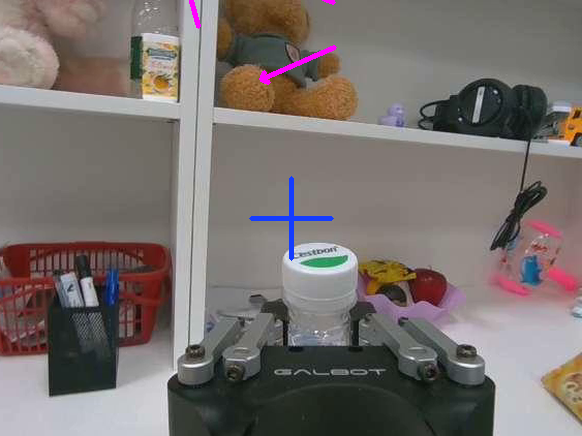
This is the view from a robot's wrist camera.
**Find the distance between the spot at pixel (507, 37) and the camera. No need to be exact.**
875 mm

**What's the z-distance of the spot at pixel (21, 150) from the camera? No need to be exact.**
634 mm

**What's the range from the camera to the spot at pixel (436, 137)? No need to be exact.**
587 mm

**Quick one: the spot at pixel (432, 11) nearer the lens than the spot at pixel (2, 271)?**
no

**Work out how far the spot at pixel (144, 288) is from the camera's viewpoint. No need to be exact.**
566 mm

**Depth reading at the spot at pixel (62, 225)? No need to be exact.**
675 mm

